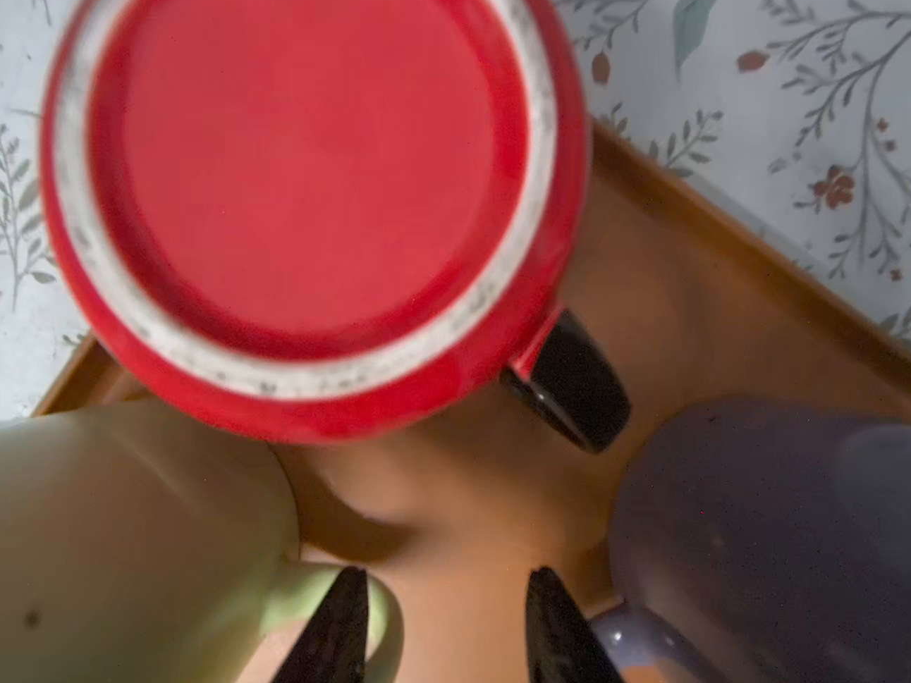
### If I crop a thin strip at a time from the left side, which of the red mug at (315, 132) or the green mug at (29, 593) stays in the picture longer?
the red mug

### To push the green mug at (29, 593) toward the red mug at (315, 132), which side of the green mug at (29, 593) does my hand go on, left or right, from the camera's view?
left

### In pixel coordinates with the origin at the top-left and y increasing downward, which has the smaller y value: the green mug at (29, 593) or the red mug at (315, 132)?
the red mug

